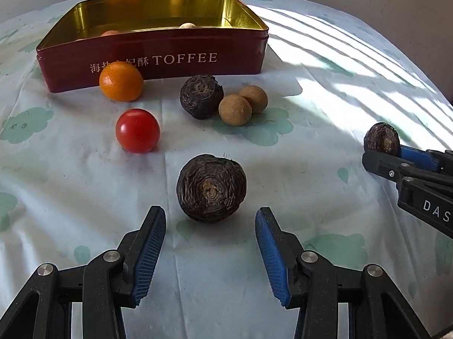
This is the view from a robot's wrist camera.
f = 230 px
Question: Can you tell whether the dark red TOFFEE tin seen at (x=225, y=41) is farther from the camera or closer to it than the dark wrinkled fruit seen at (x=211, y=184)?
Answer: farther

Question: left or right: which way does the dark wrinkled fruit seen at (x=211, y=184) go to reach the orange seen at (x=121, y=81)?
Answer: left

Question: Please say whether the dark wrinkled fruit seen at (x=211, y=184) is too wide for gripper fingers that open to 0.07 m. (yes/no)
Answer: no

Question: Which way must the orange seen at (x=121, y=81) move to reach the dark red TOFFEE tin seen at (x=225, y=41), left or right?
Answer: right

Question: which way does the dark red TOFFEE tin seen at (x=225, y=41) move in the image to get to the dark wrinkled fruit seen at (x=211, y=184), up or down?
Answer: down

